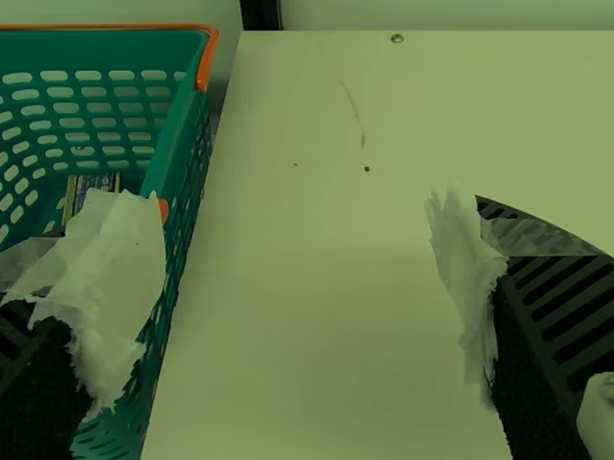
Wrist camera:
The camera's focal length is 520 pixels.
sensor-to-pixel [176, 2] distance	0.584 metres
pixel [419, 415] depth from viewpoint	0.290 metres
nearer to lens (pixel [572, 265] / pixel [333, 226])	Pixel [572, 265]
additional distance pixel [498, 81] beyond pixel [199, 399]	0.172 metres
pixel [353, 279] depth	0.348 metres
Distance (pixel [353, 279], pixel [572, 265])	0.258 metres
